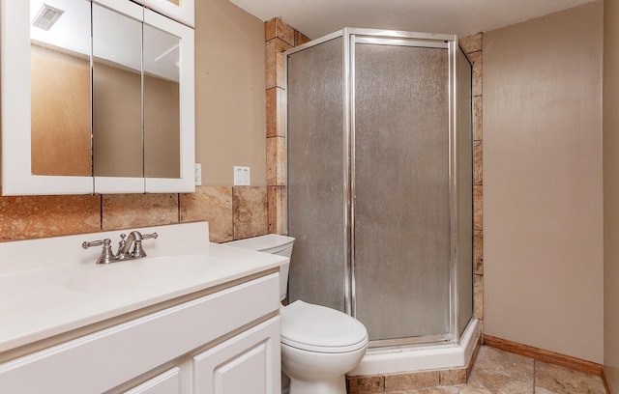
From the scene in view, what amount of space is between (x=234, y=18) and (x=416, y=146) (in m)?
1.32

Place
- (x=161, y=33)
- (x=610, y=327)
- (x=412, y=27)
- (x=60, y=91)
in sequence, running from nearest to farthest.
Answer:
1. (x=60, y=91)
2. (x=161, y=33)
3. (x=610, y=327)
4. (x=412, y=27)

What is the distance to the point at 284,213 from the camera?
6.49 feet

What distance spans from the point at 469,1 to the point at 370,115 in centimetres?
93

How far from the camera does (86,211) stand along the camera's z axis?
1158 millimetres

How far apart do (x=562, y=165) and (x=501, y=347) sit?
4.22 feet

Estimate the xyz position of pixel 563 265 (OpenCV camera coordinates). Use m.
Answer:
(1.60, 0.43, 1.87)

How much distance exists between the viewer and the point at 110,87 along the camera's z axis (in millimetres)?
1176

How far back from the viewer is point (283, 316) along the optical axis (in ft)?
4.76

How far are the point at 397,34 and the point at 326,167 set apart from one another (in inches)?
33.8

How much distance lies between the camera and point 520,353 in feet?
6.54

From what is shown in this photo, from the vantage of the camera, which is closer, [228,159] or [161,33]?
[161,33]

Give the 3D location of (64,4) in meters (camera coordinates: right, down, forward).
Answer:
(-0.88, -0.69, 1.06)

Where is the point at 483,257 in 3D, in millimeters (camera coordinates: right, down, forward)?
(1254, 437, 2137)

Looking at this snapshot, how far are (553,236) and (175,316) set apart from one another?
221 centimetres

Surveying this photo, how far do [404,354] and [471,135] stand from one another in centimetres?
153

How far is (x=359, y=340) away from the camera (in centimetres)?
126

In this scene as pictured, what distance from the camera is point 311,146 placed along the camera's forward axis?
1846mm

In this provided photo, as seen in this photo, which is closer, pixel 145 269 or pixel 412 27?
pixel 145 269

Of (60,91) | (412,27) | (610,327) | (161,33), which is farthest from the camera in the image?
(412,27)

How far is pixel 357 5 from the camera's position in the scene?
182 centimetres

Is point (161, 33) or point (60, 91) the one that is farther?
point (161, 33)

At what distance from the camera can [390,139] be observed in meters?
1.70
